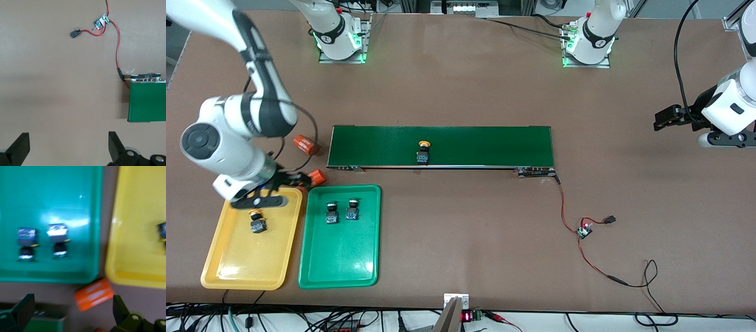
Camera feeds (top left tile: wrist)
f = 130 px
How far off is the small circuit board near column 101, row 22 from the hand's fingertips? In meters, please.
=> 0.433 m
